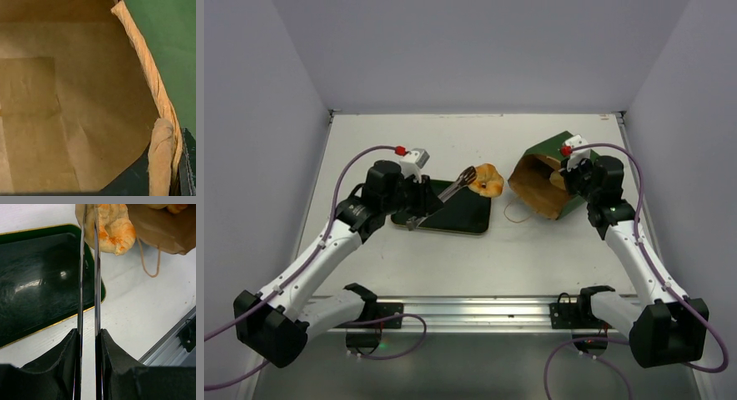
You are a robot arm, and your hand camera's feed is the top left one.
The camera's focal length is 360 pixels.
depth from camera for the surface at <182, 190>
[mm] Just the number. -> 81
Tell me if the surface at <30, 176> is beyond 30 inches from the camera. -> Nope.
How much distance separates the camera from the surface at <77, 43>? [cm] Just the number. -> 30.9
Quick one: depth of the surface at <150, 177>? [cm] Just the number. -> 8.9
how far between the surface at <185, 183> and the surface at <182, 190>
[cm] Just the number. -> 0.4
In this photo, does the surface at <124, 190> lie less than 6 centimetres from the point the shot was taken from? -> Nope.
